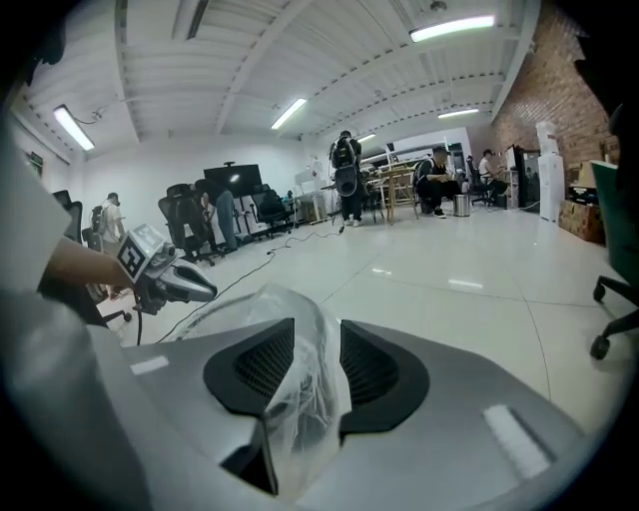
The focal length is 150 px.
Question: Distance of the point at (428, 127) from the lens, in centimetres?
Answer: 335.0 cm

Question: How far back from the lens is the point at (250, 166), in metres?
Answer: 2.969 m

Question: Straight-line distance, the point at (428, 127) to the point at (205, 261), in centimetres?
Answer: 687.6 cm

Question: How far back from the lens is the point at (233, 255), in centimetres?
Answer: 211.4 cm

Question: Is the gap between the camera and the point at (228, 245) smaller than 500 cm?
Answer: Yes

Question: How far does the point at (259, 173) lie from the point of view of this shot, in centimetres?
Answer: 313.3 cm

